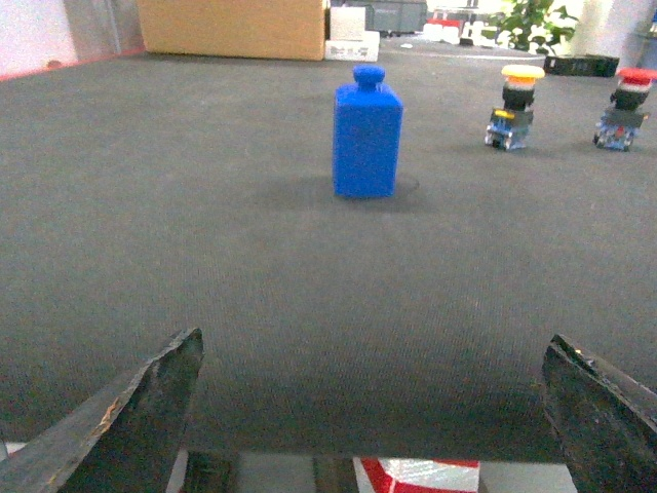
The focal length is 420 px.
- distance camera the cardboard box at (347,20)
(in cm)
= 106.4
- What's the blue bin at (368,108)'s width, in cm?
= 4.7
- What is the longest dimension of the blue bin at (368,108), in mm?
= 94
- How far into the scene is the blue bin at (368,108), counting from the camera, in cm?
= 28.8
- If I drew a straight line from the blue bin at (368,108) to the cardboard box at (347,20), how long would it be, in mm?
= 927
